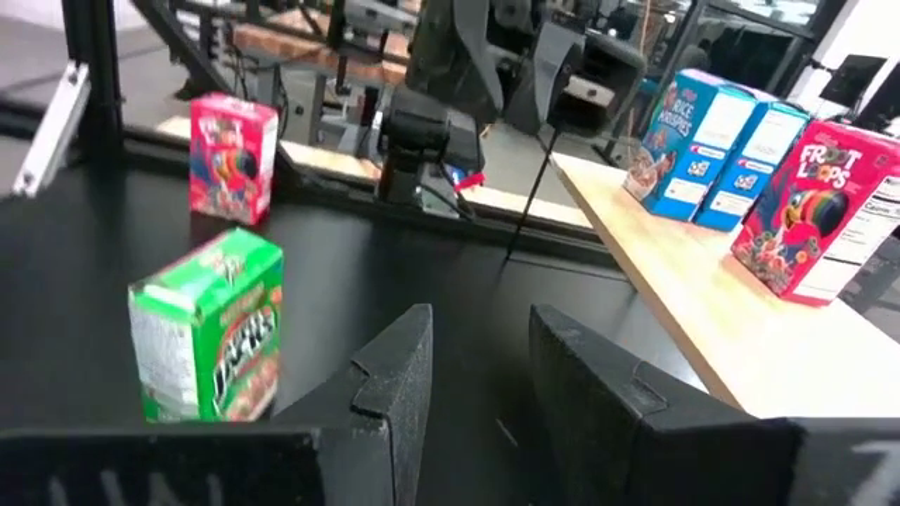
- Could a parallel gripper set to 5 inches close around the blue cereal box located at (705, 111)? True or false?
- true
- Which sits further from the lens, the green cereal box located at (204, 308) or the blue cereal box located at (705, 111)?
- Depth comparison of the blue cereal box located at (705, 111) and the green cereal box located at (204, 308): the farther is the blue cereal box.
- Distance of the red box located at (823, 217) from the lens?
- The depth of the red box located at (823, 217) is 12.6 inches.
